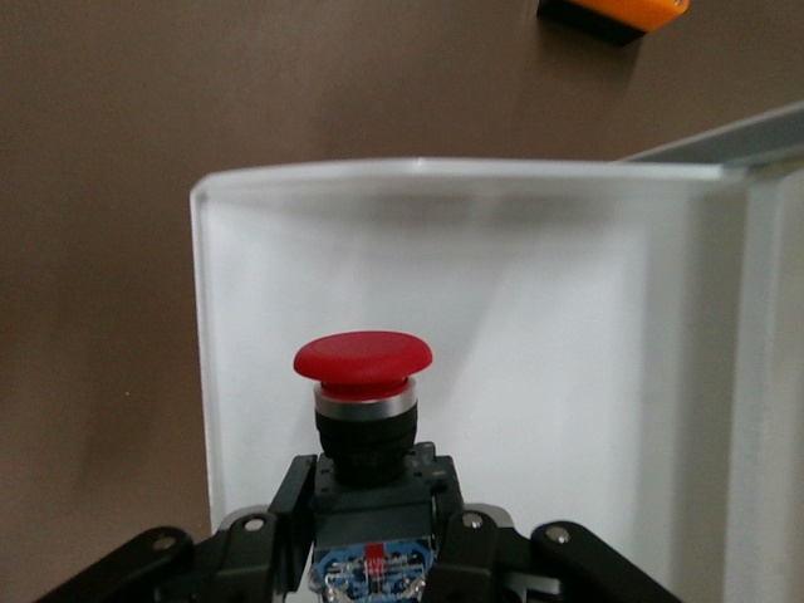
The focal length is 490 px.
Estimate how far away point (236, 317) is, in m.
0.20
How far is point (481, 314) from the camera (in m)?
0.22
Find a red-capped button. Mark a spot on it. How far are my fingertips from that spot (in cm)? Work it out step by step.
Where the fingertips would meet: pixel (372, 480), depth ≈ 16.4 cm
Red-capped button: pixel (361, 364), depth ≈ 13.1 cm
Forward = object depth - fingertip depth = 13.1 - 16.4 = -3.3 cm
Right of the fingertips ≈ -0.1 cm
Down from the fingertips ≈ -4.3 cm
Distance = √(forward² + right² + down²) = √((-3.3)² + (-0.1)² + (-4.3)²) = 5.4 cm
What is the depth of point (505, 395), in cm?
23.3
